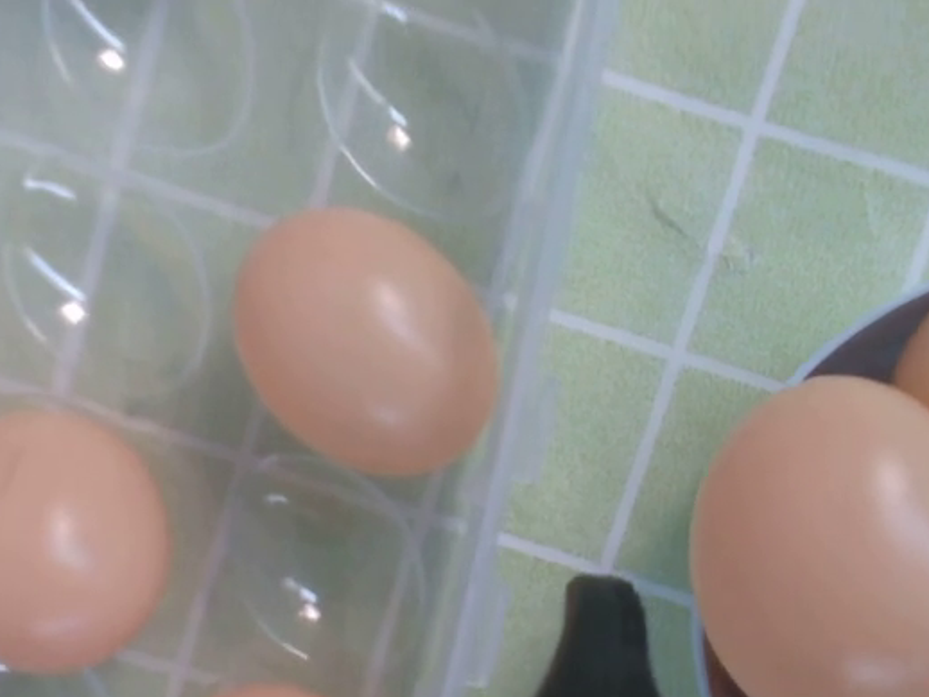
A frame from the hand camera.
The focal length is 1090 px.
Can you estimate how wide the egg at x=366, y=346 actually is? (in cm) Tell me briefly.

Something like 5.1 cm.

